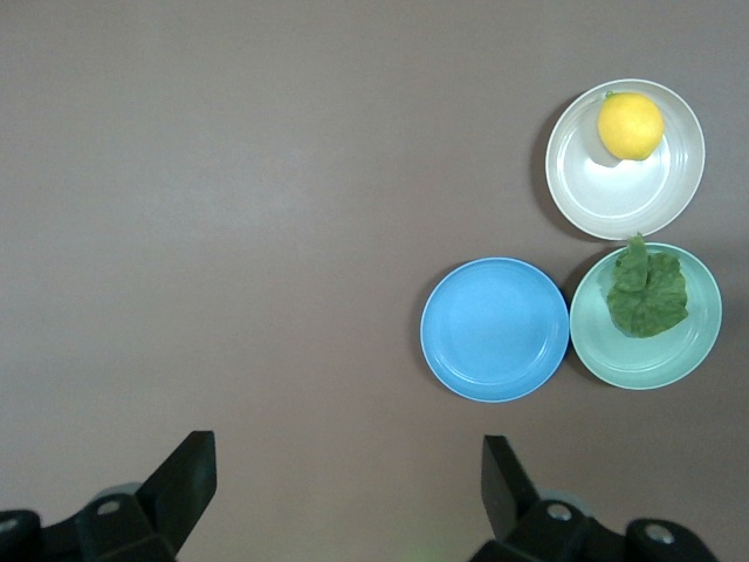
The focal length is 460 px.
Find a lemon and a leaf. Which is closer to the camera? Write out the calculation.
Lemon: pixel (630, 120), depth: about 52.5 cm
Leaf: pixel (646, 299), depth: about 59.6 cm
Compare the depths: 52.5 < 59.6
Closer: lemon
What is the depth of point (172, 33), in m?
0.58
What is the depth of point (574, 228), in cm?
60.6
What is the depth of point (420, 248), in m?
0.62
